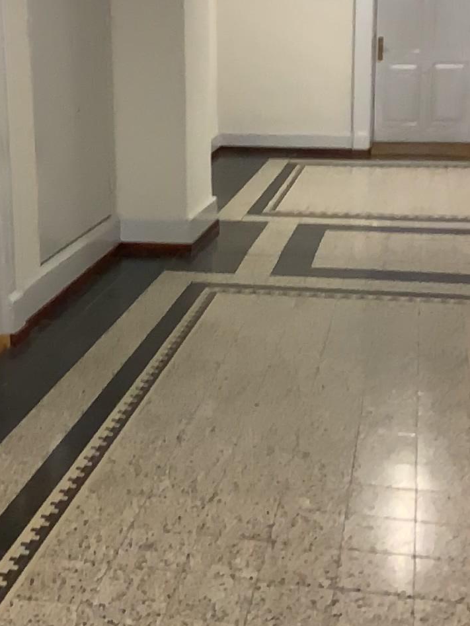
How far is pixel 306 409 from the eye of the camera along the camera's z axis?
3.93 meters

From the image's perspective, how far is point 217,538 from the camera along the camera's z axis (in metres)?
3.03

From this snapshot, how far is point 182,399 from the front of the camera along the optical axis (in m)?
4.00

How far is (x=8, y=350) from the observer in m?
4.50

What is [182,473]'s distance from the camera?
3.42m

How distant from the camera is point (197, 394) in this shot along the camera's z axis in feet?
13.3

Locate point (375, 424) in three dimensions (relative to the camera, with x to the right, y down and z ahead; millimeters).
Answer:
(498, 391, 3810)

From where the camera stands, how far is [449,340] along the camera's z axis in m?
4.67

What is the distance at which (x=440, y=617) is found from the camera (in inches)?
105

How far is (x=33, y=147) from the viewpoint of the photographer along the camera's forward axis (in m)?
4.81
